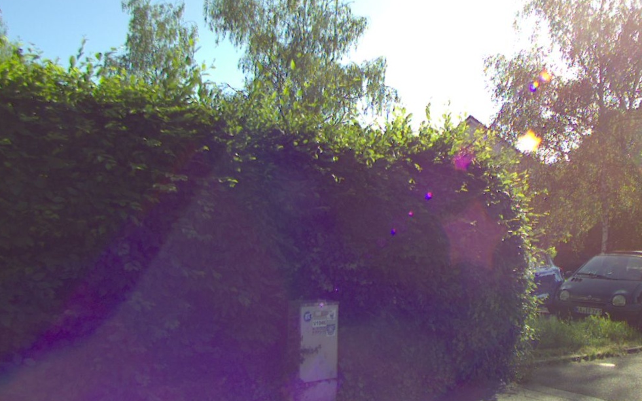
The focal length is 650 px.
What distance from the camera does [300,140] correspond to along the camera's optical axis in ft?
18.8

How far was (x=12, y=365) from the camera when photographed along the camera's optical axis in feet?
14.6

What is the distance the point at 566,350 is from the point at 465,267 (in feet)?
9.08

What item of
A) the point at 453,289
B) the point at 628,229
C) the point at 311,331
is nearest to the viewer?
the point at 311,331

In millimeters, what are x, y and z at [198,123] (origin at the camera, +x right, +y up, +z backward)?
(-954, 575, -5224)

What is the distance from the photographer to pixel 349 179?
5.87 metres

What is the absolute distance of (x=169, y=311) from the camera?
4.73 m

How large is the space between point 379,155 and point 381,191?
1.52 ft

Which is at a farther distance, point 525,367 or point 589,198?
point 589,198

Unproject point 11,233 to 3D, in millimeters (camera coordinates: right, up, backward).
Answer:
(-1950, -210, -4198)

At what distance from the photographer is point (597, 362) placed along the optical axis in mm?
7827

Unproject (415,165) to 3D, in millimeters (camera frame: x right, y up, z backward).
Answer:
(990, 346, -6748)

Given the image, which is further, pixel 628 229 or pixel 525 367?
pixel 628 229

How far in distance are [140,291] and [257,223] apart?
1.04 metres

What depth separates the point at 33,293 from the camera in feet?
16.3

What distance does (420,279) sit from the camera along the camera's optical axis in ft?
20.5

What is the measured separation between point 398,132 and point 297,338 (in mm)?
2435

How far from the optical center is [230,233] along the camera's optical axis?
17.0 ft

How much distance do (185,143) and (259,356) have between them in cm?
188

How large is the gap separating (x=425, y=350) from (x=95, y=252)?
11.4 feet

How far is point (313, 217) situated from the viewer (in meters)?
5.94

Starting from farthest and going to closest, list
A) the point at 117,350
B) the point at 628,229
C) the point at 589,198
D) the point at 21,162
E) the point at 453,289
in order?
the point at 628,229
the point at 589,198
the point at 453,289
the point at 117,350
the point at 21,162

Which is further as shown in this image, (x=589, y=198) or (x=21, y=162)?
(x=589, y=198)
